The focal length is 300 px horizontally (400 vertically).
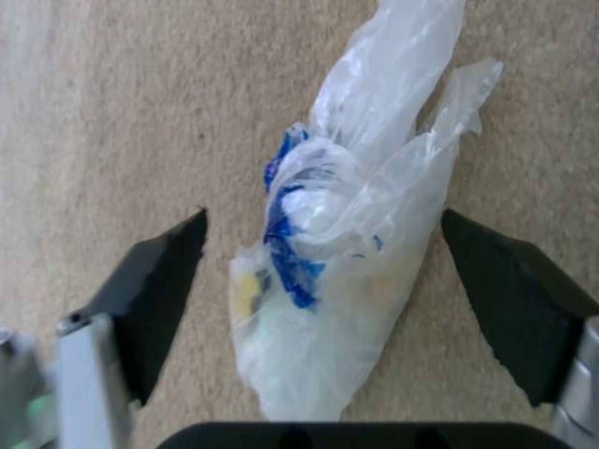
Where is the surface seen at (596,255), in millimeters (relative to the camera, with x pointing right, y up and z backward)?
(97, -7, -97)

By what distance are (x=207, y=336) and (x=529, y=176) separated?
18.5 centimetres

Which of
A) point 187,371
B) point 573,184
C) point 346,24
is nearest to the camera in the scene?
point 573,184

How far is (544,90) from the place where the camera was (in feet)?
0.348

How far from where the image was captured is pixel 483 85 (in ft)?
0.380

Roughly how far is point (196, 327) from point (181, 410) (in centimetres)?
4.9

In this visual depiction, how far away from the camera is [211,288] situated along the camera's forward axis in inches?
7.85

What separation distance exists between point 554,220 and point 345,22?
4.42 inches

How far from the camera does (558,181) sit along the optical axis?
103 mm

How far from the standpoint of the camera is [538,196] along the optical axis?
106 mm

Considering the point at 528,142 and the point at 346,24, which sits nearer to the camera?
the point at 528,142

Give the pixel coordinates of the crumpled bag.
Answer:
[349, 249]

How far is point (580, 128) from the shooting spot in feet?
0.330

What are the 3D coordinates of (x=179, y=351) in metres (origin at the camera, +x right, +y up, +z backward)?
(-0.087, -0.068, -0.217)

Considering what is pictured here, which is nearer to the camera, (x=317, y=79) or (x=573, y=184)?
(x=573, y=184)

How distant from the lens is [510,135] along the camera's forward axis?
111 millimetres

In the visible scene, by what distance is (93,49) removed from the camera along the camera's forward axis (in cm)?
32.2

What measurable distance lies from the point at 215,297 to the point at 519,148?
17.1 cm
